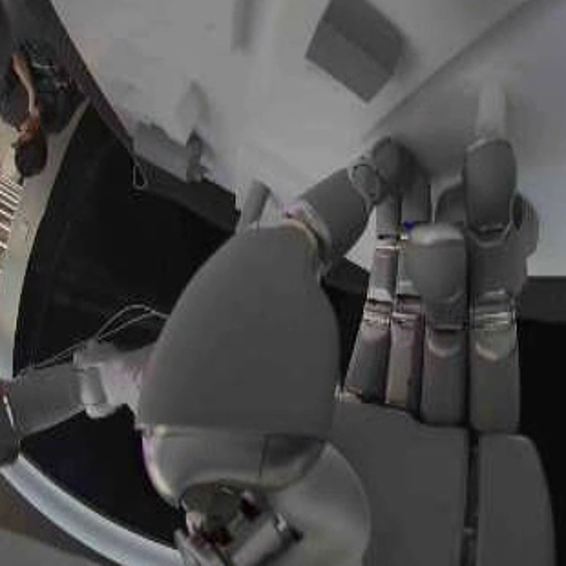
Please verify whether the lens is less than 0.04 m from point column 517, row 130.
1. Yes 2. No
2
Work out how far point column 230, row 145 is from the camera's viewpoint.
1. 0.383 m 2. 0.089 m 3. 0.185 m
3
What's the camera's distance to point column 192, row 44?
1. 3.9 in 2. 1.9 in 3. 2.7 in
1
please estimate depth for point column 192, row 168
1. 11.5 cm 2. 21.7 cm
2
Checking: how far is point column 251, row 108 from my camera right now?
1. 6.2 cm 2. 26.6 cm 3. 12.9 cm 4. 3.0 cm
3
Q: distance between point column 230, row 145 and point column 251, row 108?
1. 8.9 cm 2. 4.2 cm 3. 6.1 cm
3
